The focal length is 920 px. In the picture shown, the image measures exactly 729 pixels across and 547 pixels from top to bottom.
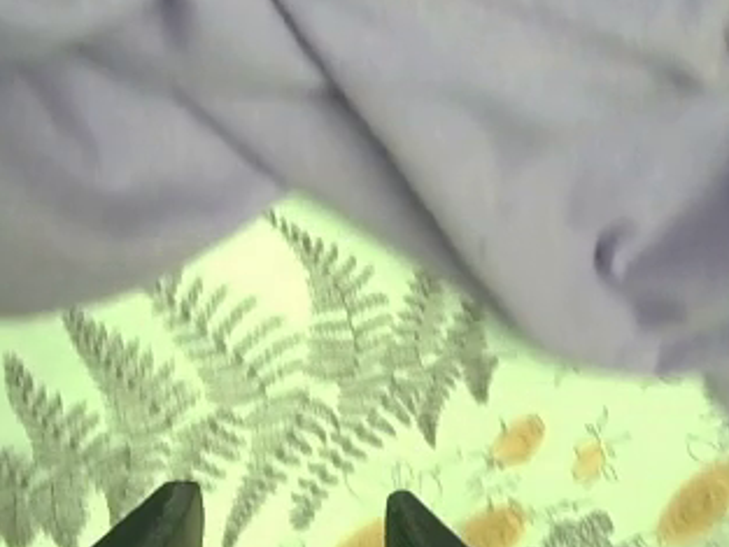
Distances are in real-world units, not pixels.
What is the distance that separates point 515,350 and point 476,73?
0.093 m

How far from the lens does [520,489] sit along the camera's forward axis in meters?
0.293

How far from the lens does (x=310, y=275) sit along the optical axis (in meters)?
0.215

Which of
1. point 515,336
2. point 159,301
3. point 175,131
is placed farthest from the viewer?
point 515,336

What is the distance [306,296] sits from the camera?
0.711 ft

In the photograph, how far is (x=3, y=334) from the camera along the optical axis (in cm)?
18.3

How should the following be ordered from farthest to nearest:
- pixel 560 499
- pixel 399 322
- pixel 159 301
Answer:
pixel 560 499
pixel 399 322
pixel 159 301

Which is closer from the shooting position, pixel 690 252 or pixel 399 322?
pixel 399 322

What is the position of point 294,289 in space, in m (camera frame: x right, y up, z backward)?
(-0.016, -0.004, -0.214)

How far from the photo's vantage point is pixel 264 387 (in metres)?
0.223

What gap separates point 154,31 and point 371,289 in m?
0.086

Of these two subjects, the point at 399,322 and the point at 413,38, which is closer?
the point at 413,38

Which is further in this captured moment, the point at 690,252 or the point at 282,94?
the point at 690,252

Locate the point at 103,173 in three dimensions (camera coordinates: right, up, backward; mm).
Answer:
(-50, 19, -174)

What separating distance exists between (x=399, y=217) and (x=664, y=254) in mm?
89

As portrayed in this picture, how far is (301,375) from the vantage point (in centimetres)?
22.7

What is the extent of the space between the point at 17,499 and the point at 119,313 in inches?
2.04

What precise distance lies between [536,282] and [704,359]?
3.39 inches

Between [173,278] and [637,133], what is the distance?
122 millimetres

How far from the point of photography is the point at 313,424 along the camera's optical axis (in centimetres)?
23.6

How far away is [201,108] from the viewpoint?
17.5cm

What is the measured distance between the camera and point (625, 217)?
25.0 centimetres

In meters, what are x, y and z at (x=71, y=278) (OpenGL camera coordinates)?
(-0.059, -0.001, -0.183)
